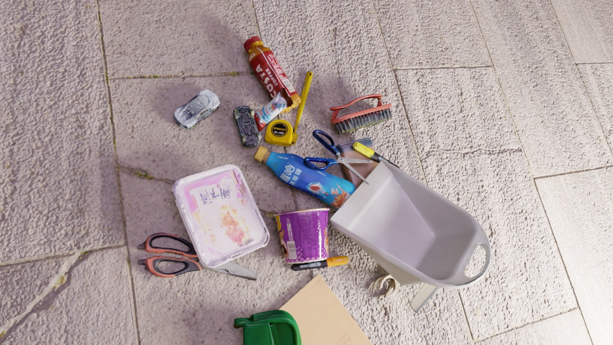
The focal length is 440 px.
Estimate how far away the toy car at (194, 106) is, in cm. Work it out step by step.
Opposite edges: (177, 124), (216, 94)
Physical span parallel to the image plane ≈ 9.9 cm
Apparent span = √((216 − 177)² + (124 − 94)²) = 49 px
Depth = focal length × physical span ÷ apparent span = 440 × 9.9 ÷ 49 = 88.9 cm
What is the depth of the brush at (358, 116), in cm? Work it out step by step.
Opposite edges: (331, 122), (391, 104)
Physical span parallel to the image plane ≈ 14.3 cm
Apparent span = √((391 − 331)² + (122 − 104)²) = 63 px
Depth = focal length × physical span ÷ apparent span = 440 × 14.3 ÷ 63 = 99.9 cm
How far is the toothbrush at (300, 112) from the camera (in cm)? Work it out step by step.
Opposite edges: (310, 71), (292, 144)
Physical span parallel to the image plane ≈ 16.9 cm
Apparent span = √((310 − 292)² + (144 − 71)²) = 75 px
Depth = focal length × physical span ÷ apparent span = 440 × 16.9 ÷ 75 = 99.1 cm
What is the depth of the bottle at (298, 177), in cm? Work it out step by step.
Opposite edges: (256, 151), (348, 197)
Physical span parallel to the image plane ≈ 21.3 cm
Apparent span = √((348 − 256)² + (197 − 151)²) = 103 px
Depth = focal length × physical span ÷ apparent span = 440 × 21.3 ÷ 103 = 91.0 cm
